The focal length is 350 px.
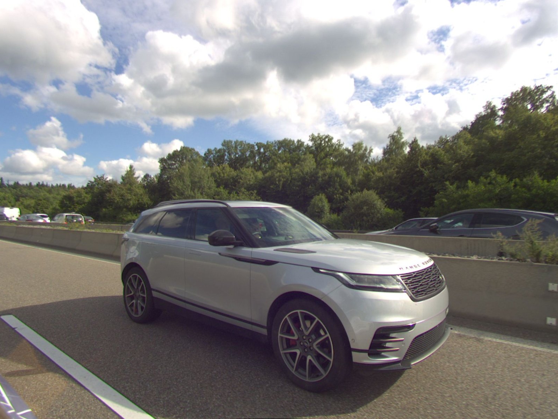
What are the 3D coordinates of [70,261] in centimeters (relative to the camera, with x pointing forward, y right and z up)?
(1136, -689, -166)

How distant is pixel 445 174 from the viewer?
136ft

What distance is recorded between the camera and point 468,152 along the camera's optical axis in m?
39.9

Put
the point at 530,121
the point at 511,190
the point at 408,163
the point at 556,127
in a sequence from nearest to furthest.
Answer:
1. the point at 511,190
2. the point at 556,127
3. the point at 530,121
4. the point at 408,163

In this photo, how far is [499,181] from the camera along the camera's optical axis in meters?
30.1

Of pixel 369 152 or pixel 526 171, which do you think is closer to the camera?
pixel 526 171

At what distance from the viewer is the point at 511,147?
125 feet

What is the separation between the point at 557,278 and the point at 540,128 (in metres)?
38.7

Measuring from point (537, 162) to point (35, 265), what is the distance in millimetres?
39773

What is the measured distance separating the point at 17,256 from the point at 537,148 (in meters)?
40.5

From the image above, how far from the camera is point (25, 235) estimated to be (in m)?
20.0

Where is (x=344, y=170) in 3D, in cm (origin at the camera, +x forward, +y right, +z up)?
(5717, 1072, 627)

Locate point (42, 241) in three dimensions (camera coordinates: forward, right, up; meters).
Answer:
(17.56, -12.12, -1.60)

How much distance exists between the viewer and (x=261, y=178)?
64.7 m

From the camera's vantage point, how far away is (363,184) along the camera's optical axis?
171 ft

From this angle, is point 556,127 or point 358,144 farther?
point 358,144

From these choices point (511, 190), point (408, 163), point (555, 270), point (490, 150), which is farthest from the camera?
point (408, 163)

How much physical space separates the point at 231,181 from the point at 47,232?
5461cm

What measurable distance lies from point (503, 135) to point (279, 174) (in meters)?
34.5

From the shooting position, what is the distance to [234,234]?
19.8 feet

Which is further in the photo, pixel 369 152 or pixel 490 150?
pixel 369 152

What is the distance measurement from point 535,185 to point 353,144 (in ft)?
106

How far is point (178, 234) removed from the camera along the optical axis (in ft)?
16.1
